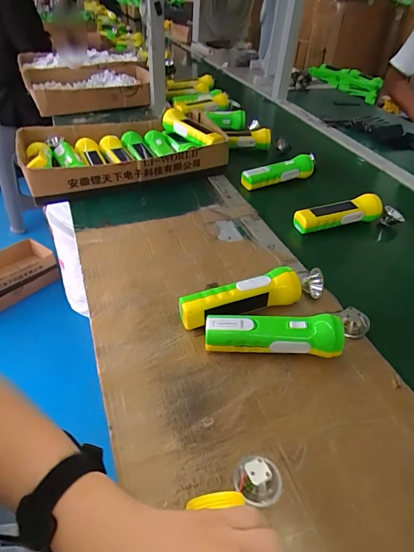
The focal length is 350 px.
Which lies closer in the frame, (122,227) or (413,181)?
(122,227)

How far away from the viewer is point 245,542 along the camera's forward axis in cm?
23.2

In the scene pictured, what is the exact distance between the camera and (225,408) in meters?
0.389

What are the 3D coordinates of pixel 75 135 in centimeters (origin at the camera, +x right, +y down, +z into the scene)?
(-29.0, -31.0, 78.4)

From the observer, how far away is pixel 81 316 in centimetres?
136.5

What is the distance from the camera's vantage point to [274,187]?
31.08 inches

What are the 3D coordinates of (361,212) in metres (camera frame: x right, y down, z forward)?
(0.287, -0.118, 0.659)

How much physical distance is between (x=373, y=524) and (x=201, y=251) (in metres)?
0.411

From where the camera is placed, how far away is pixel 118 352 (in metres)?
0.440

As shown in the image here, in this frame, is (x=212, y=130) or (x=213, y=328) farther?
(x=212, y=130)

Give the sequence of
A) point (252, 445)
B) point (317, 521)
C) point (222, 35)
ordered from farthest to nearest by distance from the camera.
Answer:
point (222, 35)
point (252, 445)
point (317, 521)

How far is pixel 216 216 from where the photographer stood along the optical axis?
670mm

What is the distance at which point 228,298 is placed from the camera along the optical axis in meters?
0.459

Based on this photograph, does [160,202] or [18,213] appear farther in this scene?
[18,213]

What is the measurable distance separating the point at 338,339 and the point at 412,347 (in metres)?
0.571

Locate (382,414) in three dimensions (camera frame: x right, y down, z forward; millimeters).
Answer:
(196, 154, 394)

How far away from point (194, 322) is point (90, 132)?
56.6cm

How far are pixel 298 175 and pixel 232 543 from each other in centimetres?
72.4

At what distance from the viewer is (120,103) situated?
105.8cm

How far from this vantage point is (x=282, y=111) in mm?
1212

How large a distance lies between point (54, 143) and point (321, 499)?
2.585 feet

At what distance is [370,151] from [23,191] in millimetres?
1469

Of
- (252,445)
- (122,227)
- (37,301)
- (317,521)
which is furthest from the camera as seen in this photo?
(37,301)
